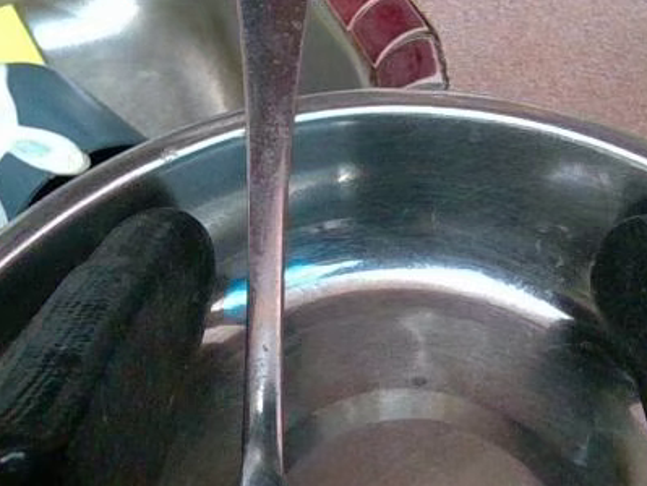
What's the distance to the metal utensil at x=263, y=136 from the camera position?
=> 0.103 meters
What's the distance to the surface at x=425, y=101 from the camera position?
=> 0.112 meters
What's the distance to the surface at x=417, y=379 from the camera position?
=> 0.127 meters
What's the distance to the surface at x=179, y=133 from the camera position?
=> 0.106 meters
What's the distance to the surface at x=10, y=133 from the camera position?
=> 0.267 meters
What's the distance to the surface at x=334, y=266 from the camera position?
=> 0.126 meters
